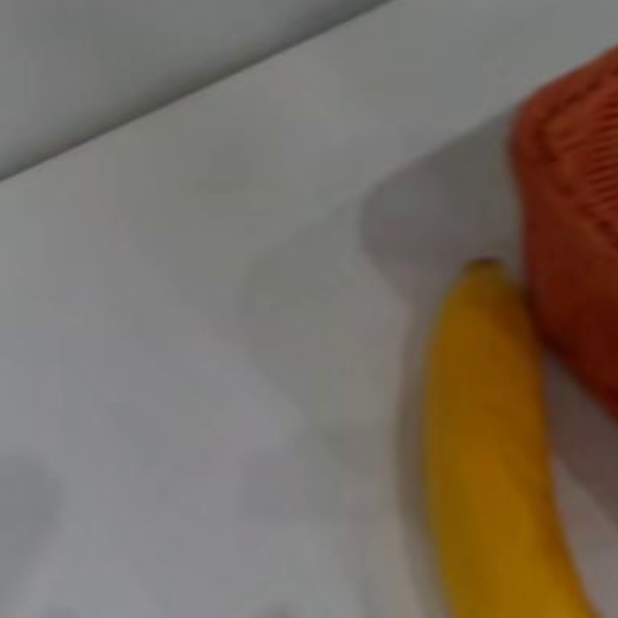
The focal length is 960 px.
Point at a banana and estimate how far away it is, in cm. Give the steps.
Pixel: (488, 460)
Opposite edges: (423, 463), (547, 437)
Apparent size = sqrt((547 - 423)^2 + (463 - 437)^2) = 127 px
Actual size ≈ 4.1 cm
Distance from the camera = focal length * actual size / apparent size = 960 * 4.1 / 127 = 31.0 cm
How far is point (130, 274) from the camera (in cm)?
37.7
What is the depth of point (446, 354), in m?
0.34
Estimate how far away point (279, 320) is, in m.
0.37
